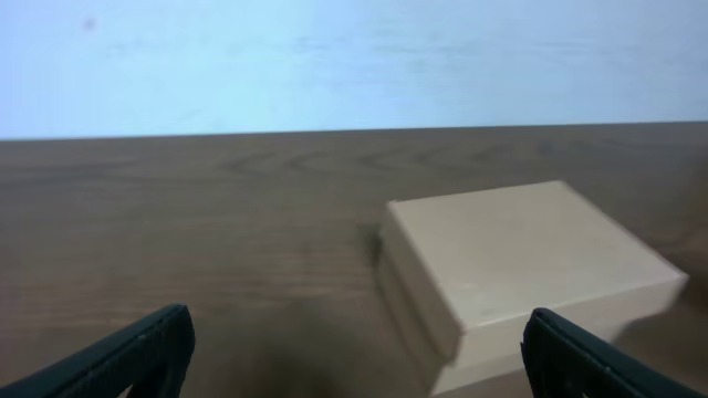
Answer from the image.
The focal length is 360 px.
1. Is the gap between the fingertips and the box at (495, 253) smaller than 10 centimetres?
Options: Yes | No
No
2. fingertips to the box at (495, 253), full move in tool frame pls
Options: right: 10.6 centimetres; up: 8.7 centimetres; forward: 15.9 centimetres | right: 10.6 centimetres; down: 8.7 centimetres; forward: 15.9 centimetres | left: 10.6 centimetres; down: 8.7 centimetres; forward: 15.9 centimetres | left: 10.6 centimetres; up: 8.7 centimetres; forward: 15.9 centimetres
right: 10.6 centimetres; down: 8.7 centimetres; forward: 15.9 centimetres
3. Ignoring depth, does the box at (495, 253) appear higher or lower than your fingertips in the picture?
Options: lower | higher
higher
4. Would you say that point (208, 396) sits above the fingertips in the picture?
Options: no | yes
no
